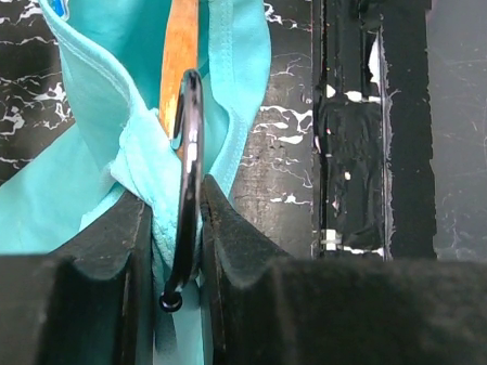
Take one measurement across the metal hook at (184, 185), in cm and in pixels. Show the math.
Actual size ~ 7.1 cm
Edge pixels: (175, 311), (193, 70)
Size in the image = sqrt((193 - 175)**2 + (311 - 70)**2) = 242 px
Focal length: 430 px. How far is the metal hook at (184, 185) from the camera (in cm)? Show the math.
Distance = focal length * actual size / size in the image = 430 * 7.1 / 242 = 12.6 cm
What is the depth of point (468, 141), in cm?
46.6
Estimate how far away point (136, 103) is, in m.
0.134
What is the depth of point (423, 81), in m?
0.477
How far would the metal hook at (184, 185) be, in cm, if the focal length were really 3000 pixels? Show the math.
Distance = focal length * actual size / size in the image = 3000 * 7.1 / 242 = 88.0 cm
